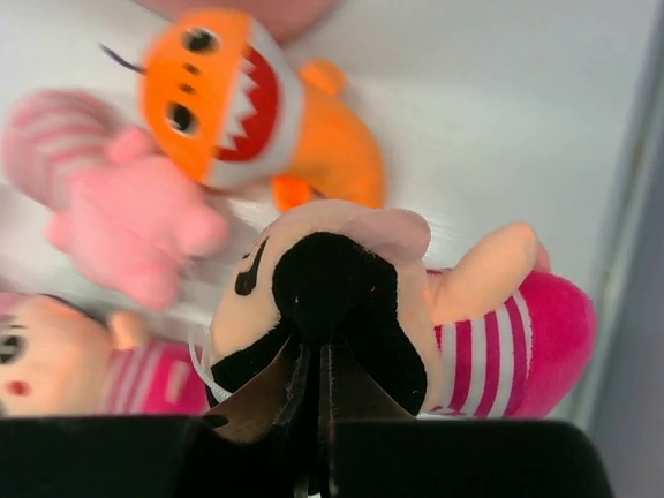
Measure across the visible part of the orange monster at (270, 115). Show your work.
Physical size ≈ 14.6 cm
Opposite edges: (175, 162), (345, 80)
Size in the image = √((345 − 175)² + (162 − 80)²) = 189 px
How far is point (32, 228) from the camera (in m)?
0.404
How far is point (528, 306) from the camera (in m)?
0.161
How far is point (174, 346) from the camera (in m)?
0.373
